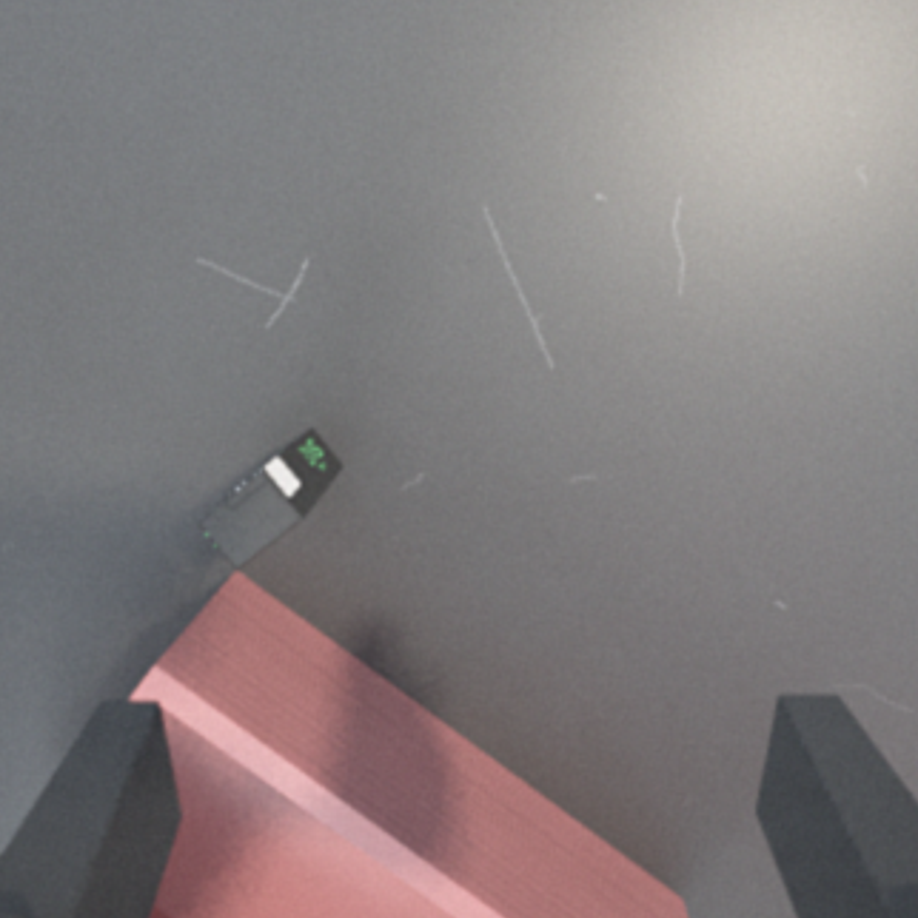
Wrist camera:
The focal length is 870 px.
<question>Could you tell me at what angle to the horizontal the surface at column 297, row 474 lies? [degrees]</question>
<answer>90</answer>
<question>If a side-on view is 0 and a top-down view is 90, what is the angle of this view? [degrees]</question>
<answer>77</answer>
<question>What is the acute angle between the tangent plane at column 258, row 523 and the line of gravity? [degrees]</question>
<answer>90</answer>
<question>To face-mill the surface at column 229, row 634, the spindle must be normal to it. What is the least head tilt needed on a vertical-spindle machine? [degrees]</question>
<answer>90</answer>
